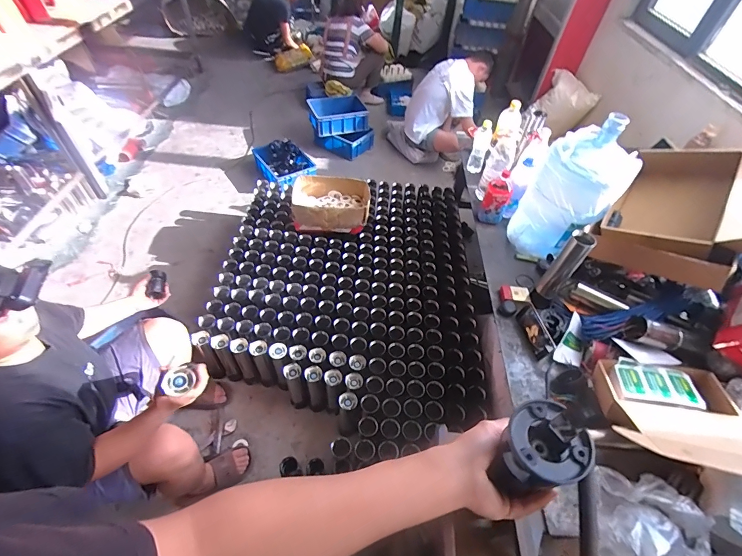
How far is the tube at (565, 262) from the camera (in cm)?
109.9
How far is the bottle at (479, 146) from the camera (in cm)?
161.7
